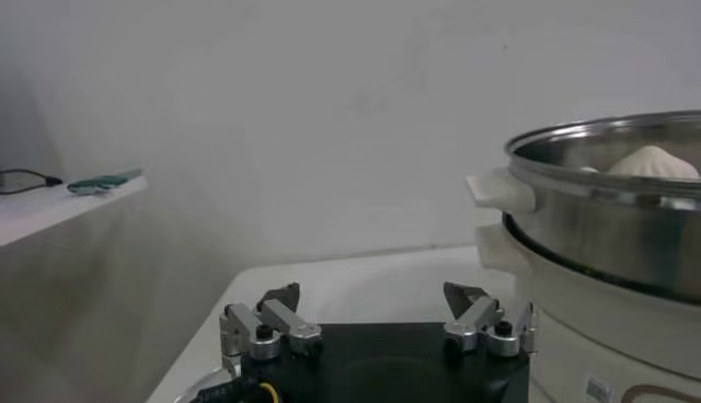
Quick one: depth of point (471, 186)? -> approx. 0.32 metres
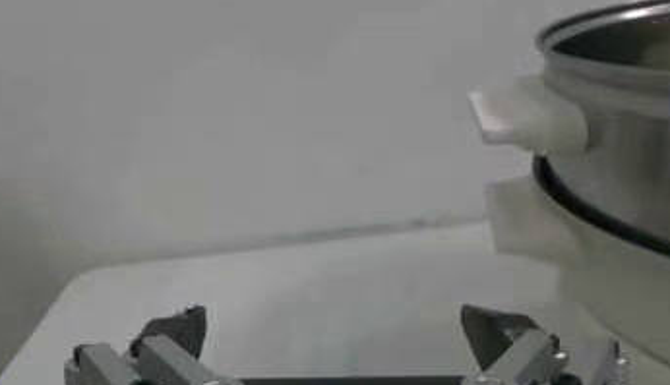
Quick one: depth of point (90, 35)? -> approx. 0.59 metres
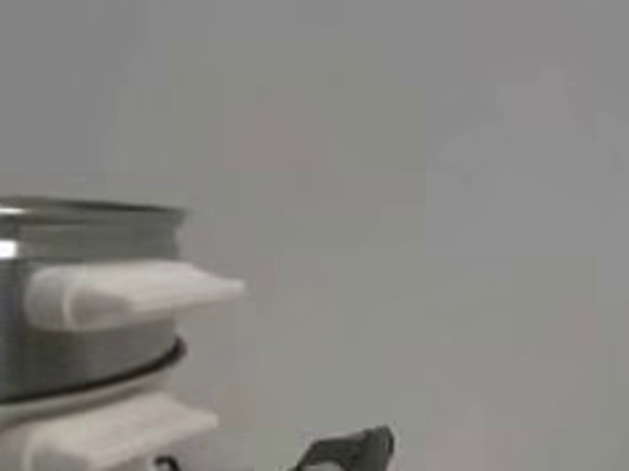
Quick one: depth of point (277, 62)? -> approx. 0.71 metres
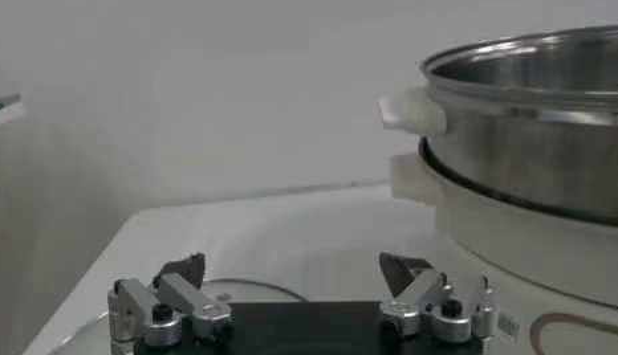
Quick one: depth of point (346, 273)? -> approx. 0.49 metres
